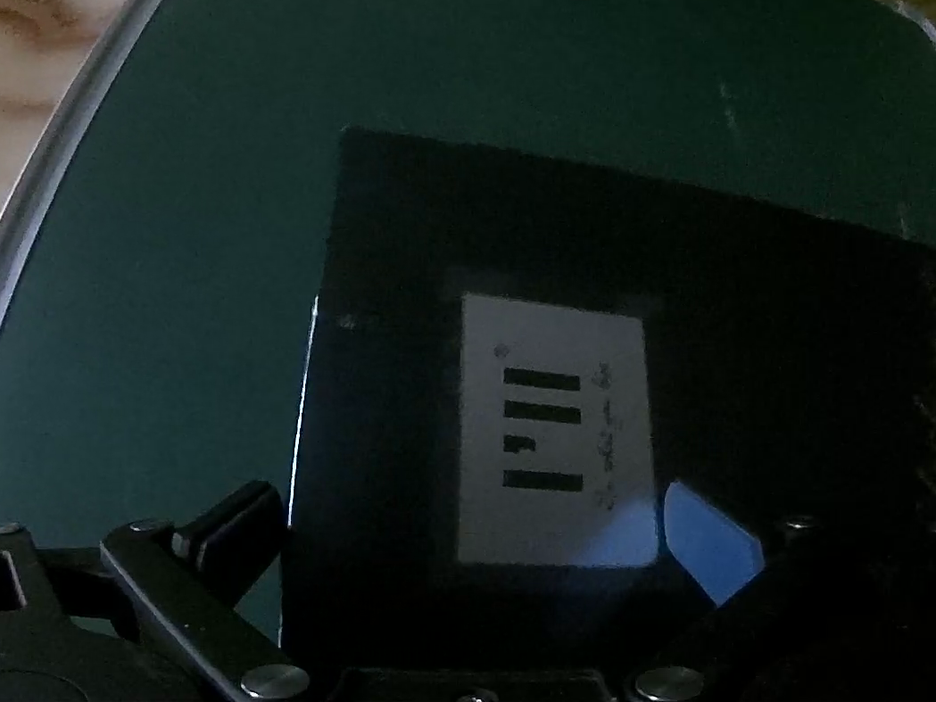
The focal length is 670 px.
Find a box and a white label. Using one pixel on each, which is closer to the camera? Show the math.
Box: at (769, 334), depth ≈ 17.0 cm
White label: at (559, 427), depth ≈ 14.7 cm
Comparison: 14.7 < 17.0
Answer: white label
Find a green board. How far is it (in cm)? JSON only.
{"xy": [457, 21], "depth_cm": 27.9}
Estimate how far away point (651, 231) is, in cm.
18.0
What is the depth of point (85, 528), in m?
0.156
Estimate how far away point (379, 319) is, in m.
0.150
